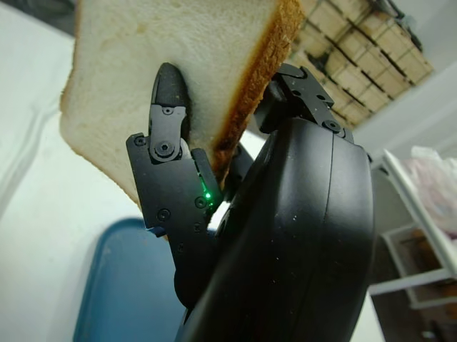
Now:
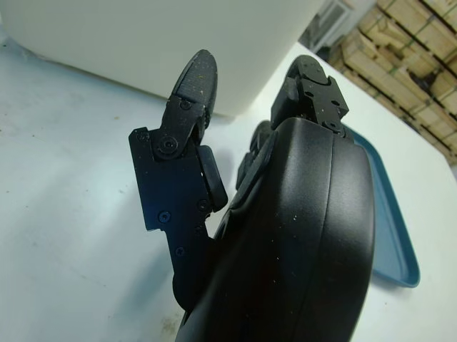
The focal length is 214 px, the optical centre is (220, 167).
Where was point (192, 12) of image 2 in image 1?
out of view
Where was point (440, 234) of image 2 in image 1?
hidden
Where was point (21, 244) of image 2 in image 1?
out of view
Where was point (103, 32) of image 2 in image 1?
out of view
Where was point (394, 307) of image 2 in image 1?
out of view
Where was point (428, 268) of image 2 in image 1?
out of view
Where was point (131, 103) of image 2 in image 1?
out of view
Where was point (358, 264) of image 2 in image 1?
on the gripper
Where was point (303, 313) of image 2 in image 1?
on the gripper
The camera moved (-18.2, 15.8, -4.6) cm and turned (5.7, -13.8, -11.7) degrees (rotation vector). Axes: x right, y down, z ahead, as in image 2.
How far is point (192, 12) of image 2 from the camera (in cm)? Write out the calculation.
Match in image 1: out of view, so can't triangulate
Depth ≈ 16.0 cm
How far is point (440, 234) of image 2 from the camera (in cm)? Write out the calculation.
Match in image 1: hidden, so can't triangulate
Depth ≈ 35.8 cm
